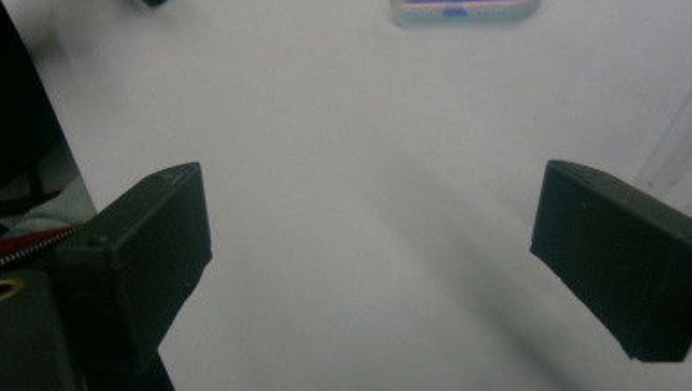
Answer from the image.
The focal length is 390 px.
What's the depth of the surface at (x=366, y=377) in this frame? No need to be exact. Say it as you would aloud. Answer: one hundred forty-three millimetres
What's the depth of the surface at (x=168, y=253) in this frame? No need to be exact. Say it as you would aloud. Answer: seventy-six millimetres
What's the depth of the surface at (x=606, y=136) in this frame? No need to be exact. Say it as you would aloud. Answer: one hundred forty-eight millimetres
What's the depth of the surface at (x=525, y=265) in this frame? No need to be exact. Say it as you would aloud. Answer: one hundred forty millimetres
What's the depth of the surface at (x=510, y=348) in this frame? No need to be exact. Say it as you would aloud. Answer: one hundred thirty-one millimetres
